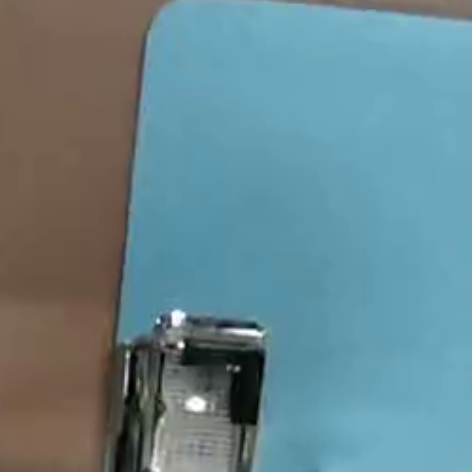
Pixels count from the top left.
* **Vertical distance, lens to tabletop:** 14 cm
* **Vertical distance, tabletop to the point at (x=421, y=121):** 0 cm
